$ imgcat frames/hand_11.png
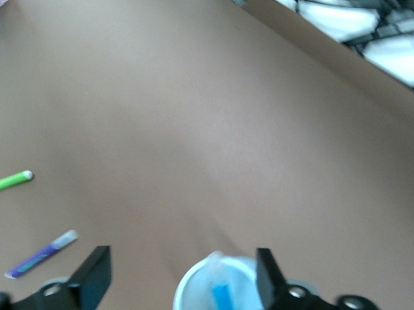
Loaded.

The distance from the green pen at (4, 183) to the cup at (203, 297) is 0.43 m.
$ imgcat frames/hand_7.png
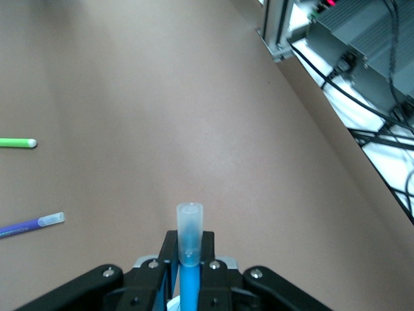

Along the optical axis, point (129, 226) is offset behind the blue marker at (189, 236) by 0.24 m.
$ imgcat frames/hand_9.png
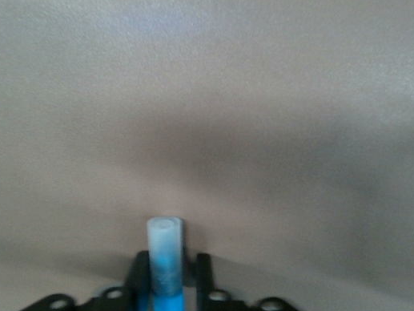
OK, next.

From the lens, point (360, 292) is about 0.16 m away.
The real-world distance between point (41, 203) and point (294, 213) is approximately 0.12 m.
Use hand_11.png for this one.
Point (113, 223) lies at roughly 0.41 m from the camera.
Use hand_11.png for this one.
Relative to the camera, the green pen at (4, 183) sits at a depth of 0.50 m.
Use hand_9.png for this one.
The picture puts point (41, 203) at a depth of 0.15 m.
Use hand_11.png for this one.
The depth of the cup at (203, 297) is 0.31 m.
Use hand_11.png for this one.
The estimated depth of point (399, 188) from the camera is 0.31 m.
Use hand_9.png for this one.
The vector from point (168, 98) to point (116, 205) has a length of 0.06 m.
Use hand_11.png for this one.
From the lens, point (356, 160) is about 0.33 m away.
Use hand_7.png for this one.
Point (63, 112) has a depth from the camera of 0.48 m.
